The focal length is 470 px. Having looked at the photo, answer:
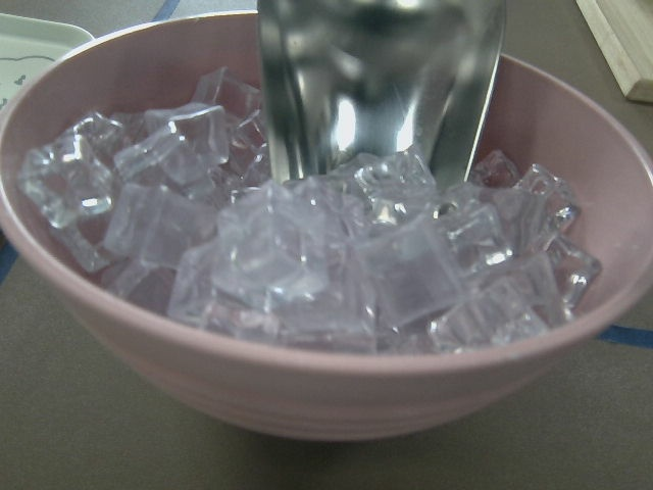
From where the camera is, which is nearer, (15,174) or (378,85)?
(15,174)

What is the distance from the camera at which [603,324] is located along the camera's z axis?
0.356 feet

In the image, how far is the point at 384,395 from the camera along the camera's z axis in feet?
0.324

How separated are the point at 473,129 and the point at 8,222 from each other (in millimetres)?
160

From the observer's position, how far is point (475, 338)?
0.414 feet

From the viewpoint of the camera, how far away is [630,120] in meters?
0.340

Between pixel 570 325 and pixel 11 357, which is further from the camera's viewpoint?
pixel 11 357

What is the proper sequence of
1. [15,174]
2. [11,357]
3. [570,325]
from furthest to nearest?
[11,357] > [15,174] > [570,325]

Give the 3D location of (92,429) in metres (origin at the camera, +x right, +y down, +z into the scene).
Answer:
(-0.092, 0.071, 0.186)

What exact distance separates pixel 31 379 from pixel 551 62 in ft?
1.316

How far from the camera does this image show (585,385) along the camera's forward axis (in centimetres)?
21.8

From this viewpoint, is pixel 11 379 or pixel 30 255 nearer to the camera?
pixel 30 255

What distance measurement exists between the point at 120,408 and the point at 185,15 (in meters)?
0.292

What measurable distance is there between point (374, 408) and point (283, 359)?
0.028 meters

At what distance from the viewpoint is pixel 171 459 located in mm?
183

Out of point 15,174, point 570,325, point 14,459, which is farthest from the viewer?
point 14,459

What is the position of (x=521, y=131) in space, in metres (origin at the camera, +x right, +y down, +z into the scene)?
(0.083, -0.049, 0.201)

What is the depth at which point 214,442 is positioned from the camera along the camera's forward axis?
7.38 inches

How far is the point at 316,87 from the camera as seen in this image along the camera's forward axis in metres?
0.183

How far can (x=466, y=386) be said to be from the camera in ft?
0.334

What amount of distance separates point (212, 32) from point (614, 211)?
0.562 ft

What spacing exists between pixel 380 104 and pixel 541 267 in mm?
84

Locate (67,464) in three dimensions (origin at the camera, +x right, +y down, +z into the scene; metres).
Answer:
(-0.098, 0.082, 0.178)
